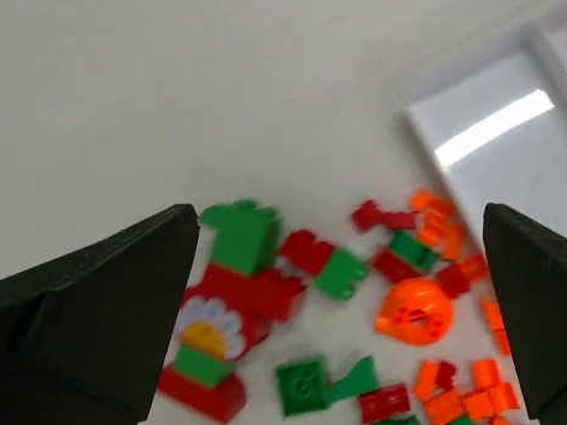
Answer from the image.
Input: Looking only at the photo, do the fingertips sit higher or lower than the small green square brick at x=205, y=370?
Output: higher
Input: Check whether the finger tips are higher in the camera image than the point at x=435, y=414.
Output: yes
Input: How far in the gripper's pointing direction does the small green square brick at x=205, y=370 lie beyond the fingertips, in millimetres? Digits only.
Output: 10
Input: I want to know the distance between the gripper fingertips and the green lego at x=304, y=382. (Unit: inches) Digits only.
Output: 8.4
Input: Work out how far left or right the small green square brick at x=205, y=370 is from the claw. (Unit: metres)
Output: left: 0.091
